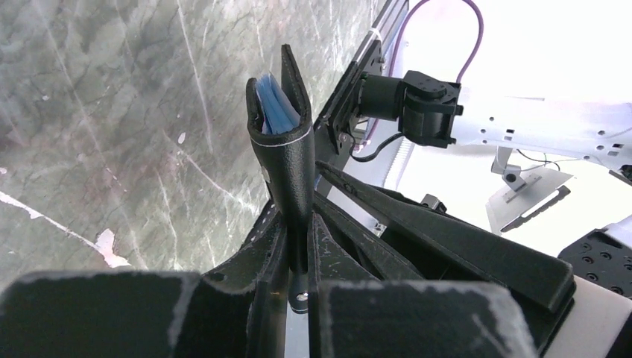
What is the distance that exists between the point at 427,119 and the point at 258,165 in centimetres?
23.9

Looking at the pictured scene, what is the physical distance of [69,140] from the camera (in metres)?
0.159

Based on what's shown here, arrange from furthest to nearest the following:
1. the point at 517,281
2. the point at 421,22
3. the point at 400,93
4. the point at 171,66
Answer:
the point at 421,22 → the point at 400,93 → the point at 171,66 → the point at 517,281

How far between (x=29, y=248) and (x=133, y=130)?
0.254 ft

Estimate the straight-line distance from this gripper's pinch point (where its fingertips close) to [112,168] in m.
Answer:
0.117

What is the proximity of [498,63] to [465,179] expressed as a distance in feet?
1.846

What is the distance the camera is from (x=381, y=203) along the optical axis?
0.518 feet

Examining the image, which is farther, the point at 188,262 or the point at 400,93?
the point at 400,93

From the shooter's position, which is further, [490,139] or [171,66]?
[490,139]

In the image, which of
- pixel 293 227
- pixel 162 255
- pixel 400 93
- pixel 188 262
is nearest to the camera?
pixel 293 227

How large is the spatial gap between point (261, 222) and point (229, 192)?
0.071 m

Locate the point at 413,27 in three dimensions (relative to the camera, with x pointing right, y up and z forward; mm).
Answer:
(207, 325, 675)

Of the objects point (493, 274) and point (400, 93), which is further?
point (400, 93)

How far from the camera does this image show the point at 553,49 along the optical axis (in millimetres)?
582

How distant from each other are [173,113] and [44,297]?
0.197 m

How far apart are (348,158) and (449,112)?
0.184m

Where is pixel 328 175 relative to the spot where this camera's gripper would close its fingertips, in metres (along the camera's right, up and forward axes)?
(0.013, 0.020, 0.013)

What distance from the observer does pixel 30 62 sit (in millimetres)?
138

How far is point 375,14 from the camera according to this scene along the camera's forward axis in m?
0.496

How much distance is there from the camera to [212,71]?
0.232 m

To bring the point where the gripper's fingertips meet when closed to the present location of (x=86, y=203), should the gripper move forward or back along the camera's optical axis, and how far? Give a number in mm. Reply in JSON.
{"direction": "forward", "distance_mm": 24}

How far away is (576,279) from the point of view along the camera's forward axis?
14.5 centimetres

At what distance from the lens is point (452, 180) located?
1150 mm

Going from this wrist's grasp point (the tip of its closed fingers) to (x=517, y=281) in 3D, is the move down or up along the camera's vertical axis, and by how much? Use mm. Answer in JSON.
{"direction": "down", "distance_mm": 27}

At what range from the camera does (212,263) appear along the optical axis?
28.3 centimetres

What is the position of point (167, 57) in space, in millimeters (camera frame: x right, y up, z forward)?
(-91, 76, 196)

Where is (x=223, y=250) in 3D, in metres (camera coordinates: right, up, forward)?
(-0.084, -0.064, 0.295)
